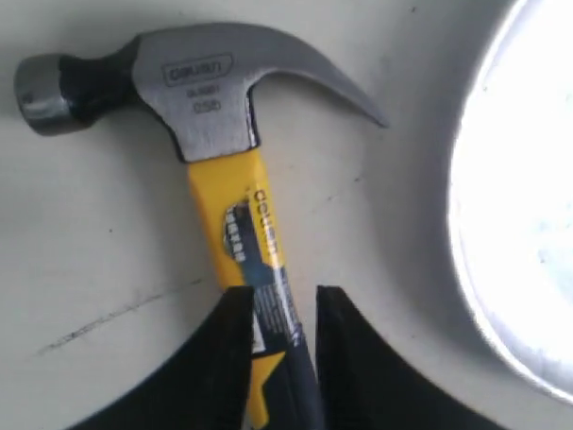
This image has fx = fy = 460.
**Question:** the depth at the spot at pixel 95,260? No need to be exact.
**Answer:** 17 cm.

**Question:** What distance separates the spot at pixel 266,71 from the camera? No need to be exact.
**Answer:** 13 cm.

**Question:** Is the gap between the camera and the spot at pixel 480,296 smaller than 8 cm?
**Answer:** No.

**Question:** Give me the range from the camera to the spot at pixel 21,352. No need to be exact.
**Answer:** 18 cm.

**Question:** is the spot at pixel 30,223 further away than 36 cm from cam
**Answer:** No.

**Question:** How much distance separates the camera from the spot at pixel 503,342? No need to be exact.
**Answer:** 17 cm.

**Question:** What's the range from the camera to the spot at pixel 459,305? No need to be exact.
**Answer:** 19 cm.

